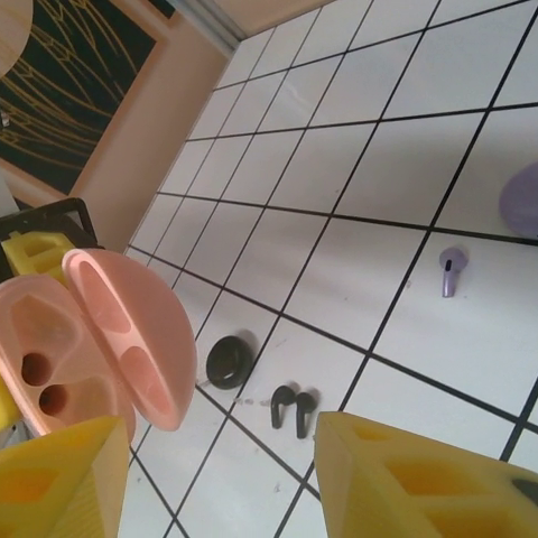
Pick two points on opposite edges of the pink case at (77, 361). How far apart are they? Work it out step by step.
Real span ≈ 4.2 cm
Edges: (12, 392), (183, 311)
Apparent span = sqrt((183 - 12)^2 + (392 - 311)^2) = 189 px
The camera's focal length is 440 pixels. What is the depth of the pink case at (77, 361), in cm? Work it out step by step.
Distance from the camera = focal length * real span / apparent span = 440 * 4.2 / 189 = 9.8 cm
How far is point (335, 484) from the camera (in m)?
0.080
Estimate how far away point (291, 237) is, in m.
0.429
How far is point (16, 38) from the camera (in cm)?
65.8
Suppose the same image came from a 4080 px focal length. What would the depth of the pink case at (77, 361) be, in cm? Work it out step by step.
Distance from the camera = focal length * real span / apparent span = 4080 * 4.2 / 189 = 90.7 cm
